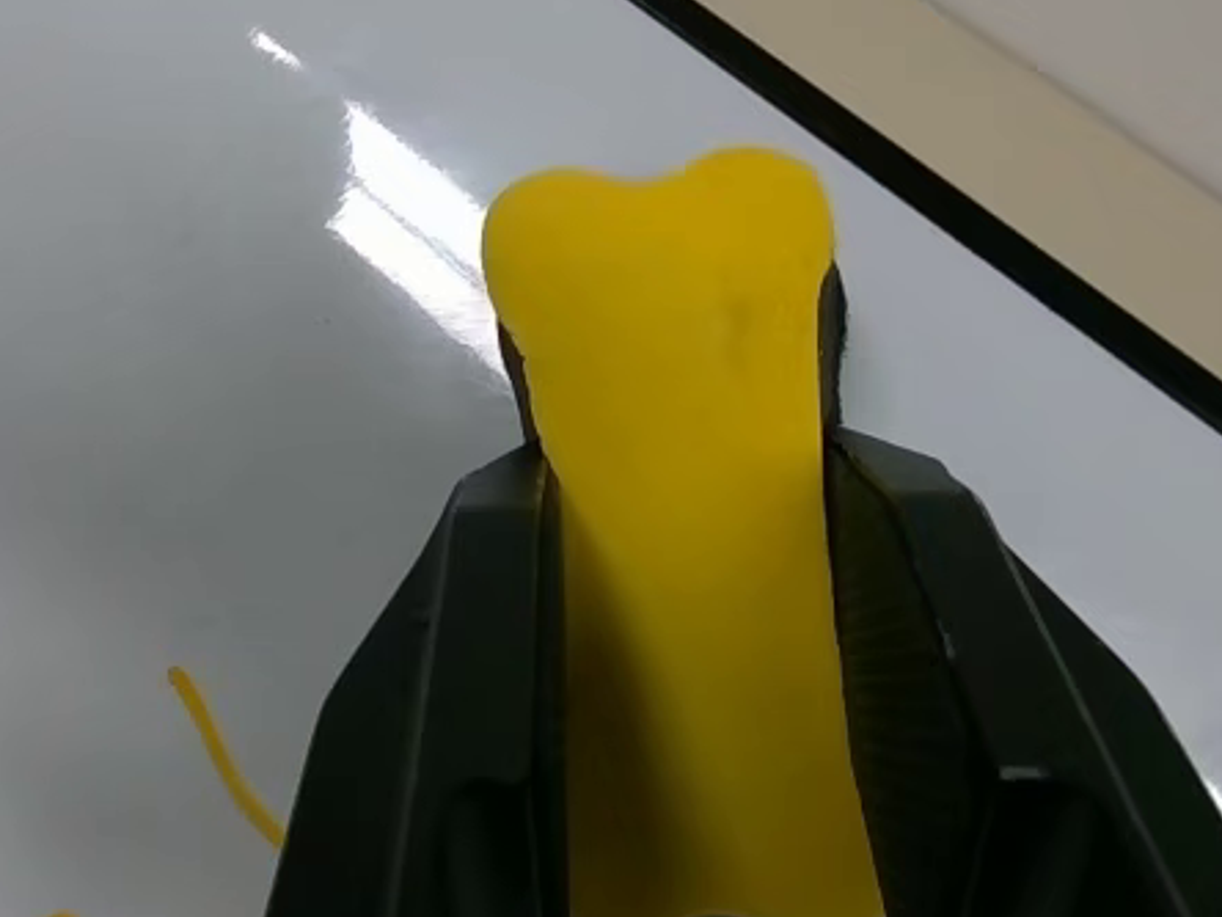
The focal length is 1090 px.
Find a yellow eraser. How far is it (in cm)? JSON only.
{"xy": [686, 549], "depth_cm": 9.2}
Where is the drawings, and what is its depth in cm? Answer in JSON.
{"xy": [216, 753], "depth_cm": 11.6}
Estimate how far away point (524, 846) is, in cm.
6.3
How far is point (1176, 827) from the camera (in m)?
0.061
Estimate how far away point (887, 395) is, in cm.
11.5
